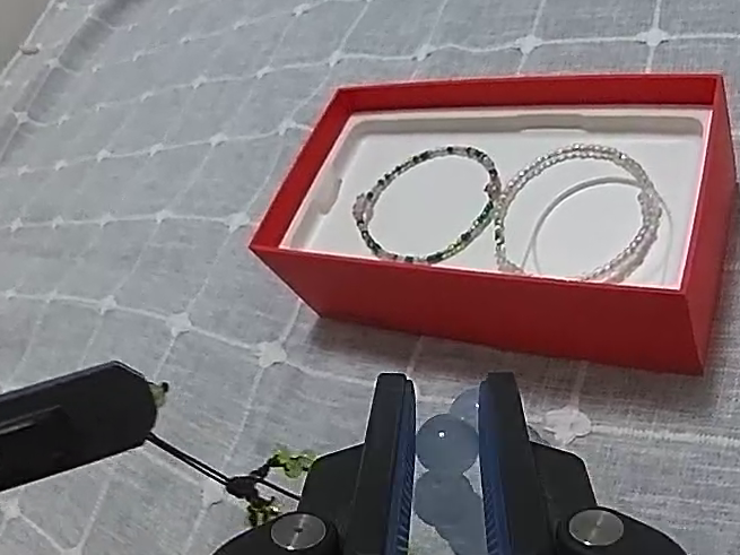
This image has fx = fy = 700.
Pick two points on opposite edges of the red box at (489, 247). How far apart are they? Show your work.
Physical size ≈ 11.2 cm
Edges: (476, 343), (513, 76)
Size in the image = √((513 - 476)² + (343 - 76)²) = 270 px
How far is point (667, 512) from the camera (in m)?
0.21
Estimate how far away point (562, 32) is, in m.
0.39
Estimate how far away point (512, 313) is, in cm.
24.7
